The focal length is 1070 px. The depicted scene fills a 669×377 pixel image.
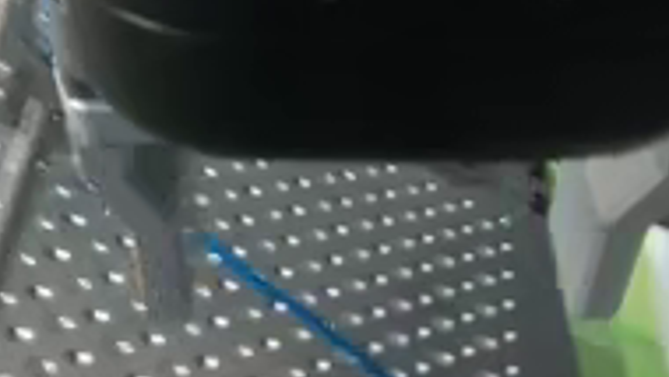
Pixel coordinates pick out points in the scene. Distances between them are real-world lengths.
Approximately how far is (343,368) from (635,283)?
19.1 centimetres

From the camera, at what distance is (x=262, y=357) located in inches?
14.64

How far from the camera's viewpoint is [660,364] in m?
0.477

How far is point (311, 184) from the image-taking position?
45.9 centimetres

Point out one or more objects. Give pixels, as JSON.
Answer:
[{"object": "cable", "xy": [371, 371]}]

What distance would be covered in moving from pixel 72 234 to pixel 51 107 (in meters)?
0.141

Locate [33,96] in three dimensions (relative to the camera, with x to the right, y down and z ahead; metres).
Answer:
(-0.068, -0.021, 0.241)

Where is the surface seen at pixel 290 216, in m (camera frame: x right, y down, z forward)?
(-0.018, 0.012, 0.437)

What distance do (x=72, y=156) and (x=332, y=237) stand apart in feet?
0.360

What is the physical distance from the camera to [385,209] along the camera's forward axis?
0.471m

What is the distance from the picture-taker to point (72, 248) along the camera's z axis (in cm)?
37.0

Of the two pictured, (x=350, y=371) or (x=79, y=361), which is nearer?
(x=79, y=361)

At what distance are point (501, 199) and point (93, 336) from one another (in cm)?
24.1

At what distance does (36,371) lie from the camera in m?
0.328

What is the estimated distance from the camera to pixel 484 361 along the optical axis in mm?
425

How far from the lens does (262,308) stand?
0.390 meters

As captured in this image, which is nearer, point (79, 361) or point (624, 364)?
point (79, 361)
